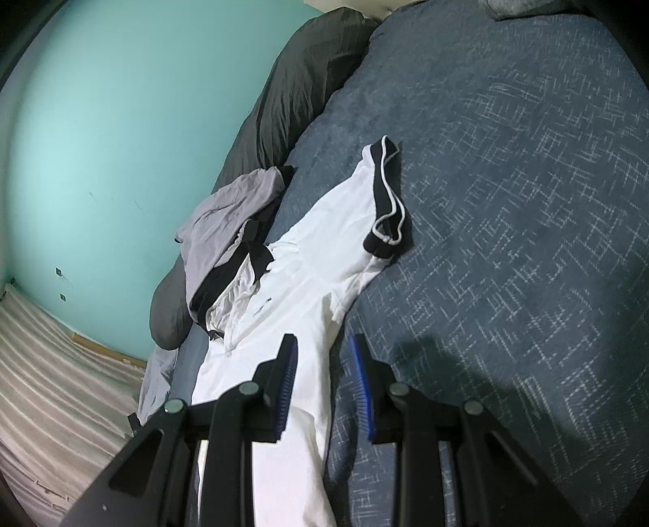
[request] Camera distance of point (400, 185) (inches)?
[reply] Roughly 8 in
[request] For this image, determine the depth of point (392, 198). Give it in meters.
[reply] Roughly 0.20 m
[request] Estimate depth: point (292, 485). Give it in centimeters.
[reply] Roughly 14 cm
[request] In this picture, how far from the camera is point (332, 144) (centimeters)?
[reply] Roughly 45 cm
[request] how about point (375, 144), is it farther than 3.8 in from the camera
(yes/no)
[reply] Yes
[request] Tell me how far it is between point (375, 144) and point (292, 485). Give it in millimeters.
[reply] Roughly 328 mm
